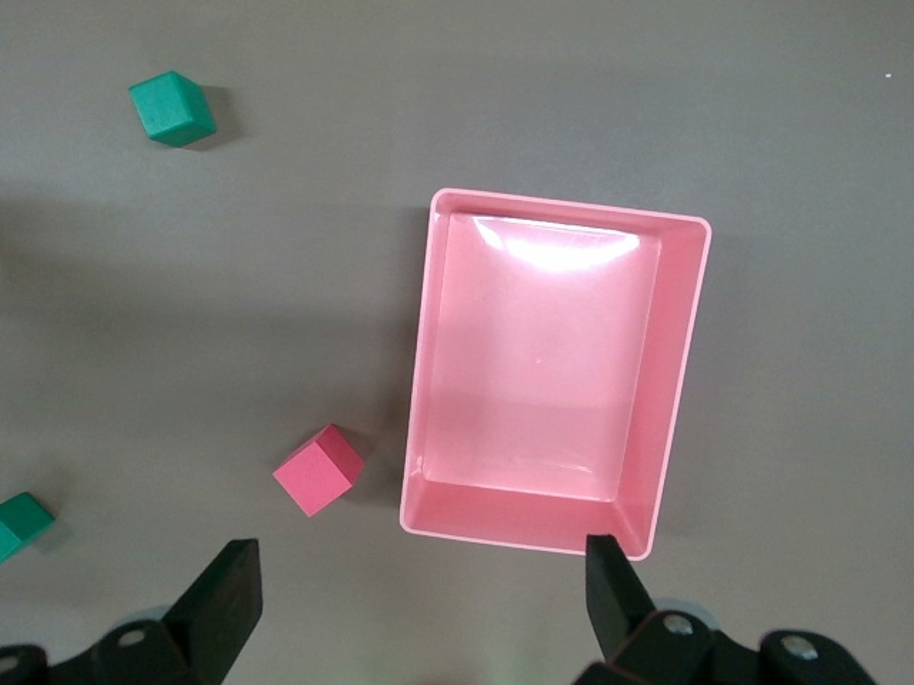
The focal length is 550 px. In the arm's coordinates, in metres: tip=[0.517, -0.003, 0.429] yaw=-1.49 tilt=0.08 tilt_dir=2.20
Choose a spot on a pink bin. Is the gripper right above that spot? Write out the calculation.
Pink bin: pixel (679, 358)
Going straight down, the gripper lands at: (473, 337)
Gap right in the image: about 0.187 m
Gap up in the image: about -0.007 m
Image right, in the arm's axes = (cos(yaw), sin(yaw)) = (cos(-1.49), sin(-1.49)) = (0.081, -0.997)
Image up, in the arm's axes = (-sin(yaw), cos(yaw)) = (0.997, 0.081)
Move = gap right * image right + gap up * image up = 0.187 * (0.081, -0.997) + (-0.007) * (0.997, 0.081) = (0.008, -0.187) m
Goal = tip + move = (0.517, -0.003) + (0.008, -0.187) = (0.525, -0.190) m
Length of the move = sqrt(0.008^2 + (-0.187)^2) = 0.187 m
Lined up (within 0.02 m)? 0.187 >= 0.02, so no
